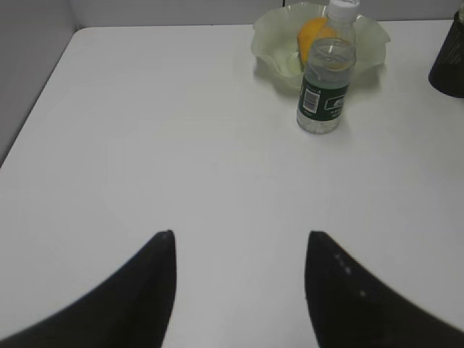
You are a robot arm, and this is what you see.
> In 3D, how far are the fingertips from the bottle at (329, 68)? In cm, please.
34.3
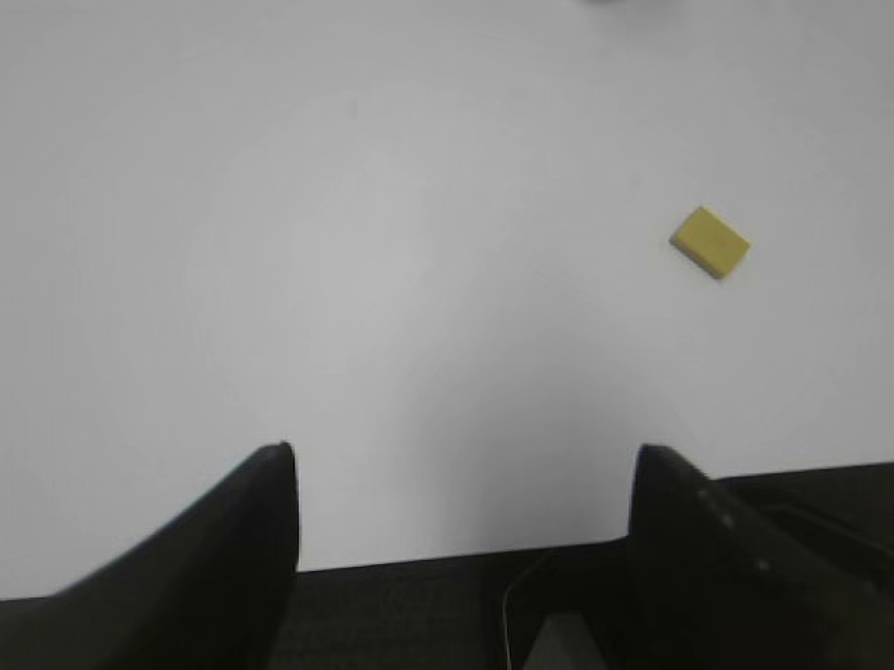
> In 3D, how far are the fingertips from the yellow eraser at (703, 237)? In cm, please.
26.2
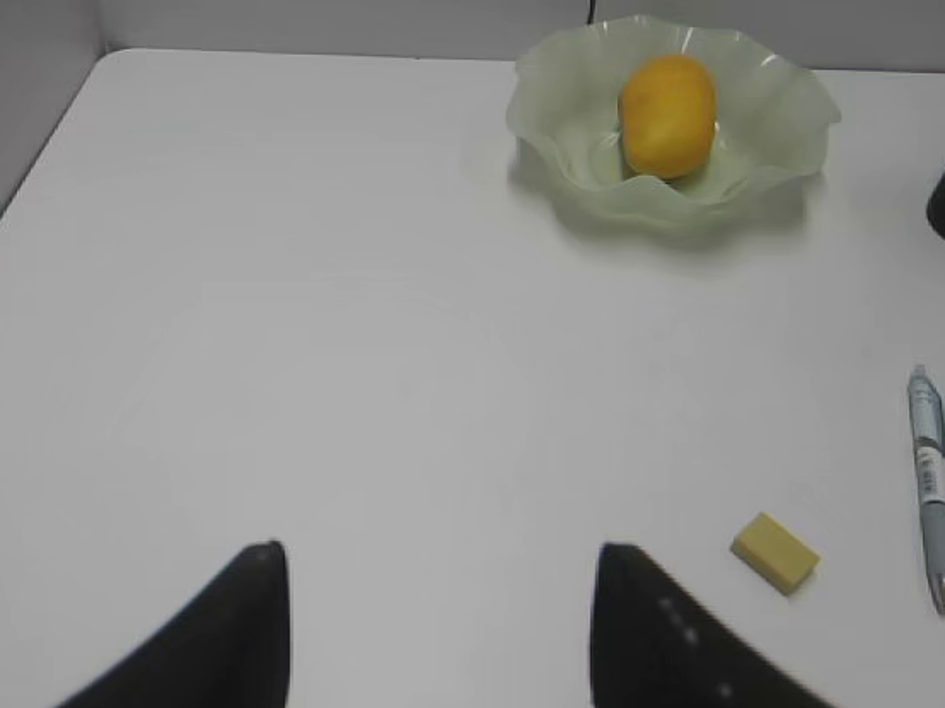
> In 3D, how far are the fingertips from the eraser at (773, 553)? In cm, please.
30.7
